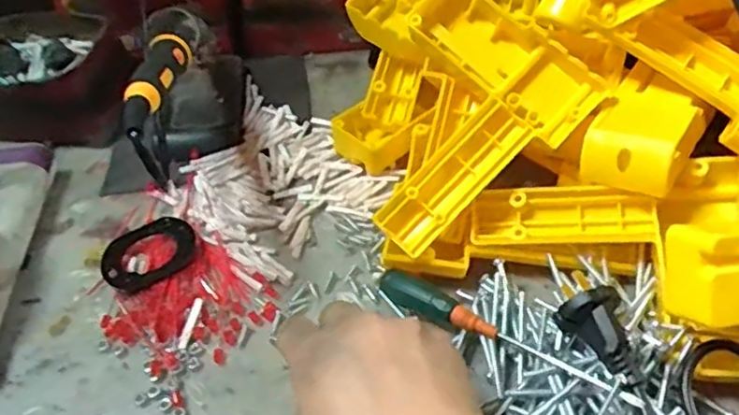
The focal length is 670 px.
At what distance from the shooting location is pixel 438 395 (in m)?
0.25

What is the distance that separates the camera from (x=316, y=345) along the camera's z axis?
10.60 inches

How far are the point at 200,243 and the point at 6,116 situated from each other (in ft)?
0.75

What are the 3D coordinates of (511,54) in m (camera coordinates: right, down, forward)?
(0.085, -0.091, 0.399)

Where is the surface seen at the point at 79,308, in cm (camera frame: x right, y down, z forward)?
(-17.1, 6.0, 39.5)

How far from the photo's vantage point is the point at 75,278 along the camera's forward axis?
0.41 m

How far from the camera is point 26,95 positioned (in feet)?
1.57

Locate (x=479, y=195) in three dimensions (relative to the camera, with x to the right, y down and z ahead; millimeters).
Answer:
(63, -7, 383)

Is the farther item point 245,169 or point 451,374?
point 245,169

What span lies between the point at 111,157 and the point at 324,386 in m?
0.30

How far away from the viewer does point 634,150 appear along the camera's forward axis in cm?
35.1

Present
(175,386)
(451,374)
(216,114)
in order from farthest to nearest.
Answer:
(216,114)
(175,386)
(451,374)

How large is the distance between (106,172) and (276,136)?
127 mm

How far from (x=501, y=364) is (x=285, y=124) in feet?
0.78

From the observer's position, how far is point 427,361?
26.5 cm

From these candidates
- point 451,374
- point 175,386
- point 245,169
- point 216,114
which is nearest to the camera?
point 451,374

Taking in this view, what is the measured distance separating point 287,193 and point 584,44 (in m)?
0.21

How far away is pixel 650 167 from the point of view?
347mm

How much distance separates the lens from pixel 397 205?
0.37m

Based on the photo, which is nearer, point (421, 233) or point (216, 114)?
point (421, 233)

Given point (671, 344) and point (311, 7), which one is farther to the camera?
point (311, 7)

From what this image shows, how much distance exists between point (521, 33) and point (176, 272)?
248mm

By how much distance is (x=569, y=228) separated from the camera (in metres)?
0.38
